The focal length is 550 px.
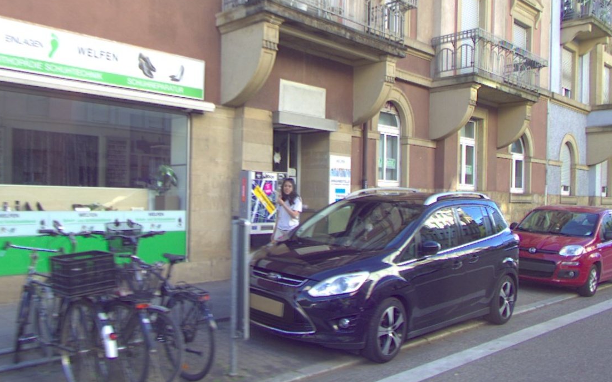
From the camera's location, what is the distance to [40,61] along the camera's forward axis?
669cm

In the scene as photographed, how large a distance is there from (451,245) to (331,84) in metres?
5.11

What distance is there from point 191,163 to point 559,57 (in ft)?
53.9

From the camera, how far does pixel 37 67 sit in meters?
6.64

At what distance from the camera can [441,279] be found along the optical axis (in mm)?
6260

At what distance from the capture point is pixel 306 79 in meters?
10.5

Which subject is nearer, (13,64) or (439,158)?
(13,64)

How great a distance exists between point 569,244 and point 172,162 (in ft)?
23.1

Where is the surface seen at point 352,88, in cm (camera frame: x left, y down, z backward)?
(-89, -201, -1154)

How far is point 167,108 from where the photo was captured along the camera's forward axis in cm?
840

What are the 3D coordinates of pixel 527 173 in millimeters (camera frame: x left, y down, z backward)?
(-7090, -553, -19546)

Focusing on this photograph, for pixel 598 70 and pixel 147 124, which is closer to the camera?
pixel 147 124

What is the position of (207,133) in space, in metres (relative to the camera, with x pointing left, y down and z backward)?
(1.62, -0.91, -8.94)

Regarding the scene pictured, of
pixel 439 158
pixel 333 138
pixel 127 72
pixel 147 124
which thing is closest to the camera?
pixel 127 72

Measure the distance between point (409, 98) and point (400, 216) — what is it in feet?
18.7

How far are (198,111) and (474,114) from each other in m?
9.65

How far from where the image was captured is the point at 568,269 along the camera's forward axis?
33.8 ft

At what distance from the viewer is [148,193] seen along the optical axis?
28.5 ft

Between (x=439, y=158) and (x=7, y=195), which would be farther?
(x=439, y=158)

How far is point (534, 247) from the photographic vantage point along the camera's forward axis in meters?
10.6

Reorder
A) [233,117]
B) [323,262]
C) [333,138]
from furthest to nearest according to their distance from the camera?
1. [333,138]
2. [233,117]
3. [323,262]

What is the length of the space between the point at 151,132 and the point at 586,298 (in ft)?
31.5

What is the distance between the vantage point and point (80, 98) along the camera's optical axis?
7.43 m
